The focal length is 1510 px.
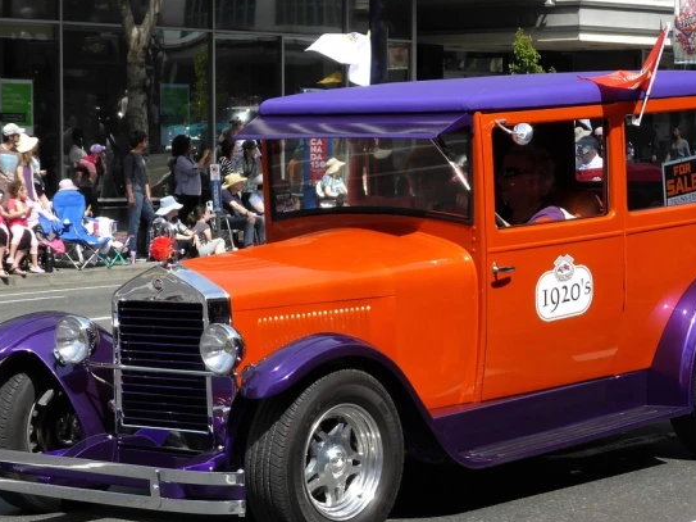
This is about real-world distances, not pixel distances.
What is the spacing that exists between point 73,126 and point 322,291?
62.1 feet

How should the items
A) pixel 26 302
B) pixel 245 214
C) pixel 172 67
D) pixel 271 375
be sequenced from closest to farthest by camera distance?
pixel 271 375 < pixel 26 302 < pixel 245 214 < pixel 172 67

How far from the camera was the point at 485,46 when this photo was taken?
3396 centimetres

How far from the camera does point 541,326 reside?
7257 millimetres

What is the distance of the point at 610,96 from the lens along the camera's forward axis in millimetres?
7589

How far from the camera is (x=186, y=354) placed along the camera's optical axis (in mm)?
6384

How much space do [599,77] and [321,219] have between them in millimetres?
1568

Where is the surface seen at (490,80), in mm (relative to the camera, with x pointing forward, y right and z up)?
(7595, 714, 907)

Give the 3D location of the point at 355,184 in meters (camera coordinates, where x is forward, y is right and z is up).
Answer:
(7.42, 0.04, 0.38)

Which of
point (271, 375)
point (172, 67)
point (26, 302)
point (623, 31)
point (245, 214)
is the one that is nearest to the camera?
point (271, 375)

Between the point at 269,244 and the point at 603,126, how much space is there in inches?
69.7

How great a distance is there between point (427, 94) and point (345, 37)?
13.7 meters

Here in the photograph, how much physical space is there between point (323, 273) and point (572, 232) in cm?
145

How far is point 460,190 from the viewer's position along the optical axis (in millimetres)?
7016

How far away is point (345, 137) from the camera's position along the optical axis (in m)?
7.24

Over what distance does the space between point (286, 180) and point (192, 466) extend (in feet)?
6.60

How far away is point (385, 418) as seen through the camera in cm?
638

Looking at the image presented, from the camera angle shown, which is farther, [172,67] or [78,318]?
[172,67]

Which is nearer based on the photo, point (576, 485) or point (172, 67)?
point (576, 485)

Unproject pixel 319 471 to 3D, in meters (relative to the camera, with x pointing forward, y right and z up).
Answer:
(6.26, -0.12, -0.87)

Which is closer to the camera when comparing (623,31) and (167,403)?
(167,403)

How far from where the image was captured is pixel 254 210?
844 inches

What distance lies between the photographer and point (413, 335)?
266 inches
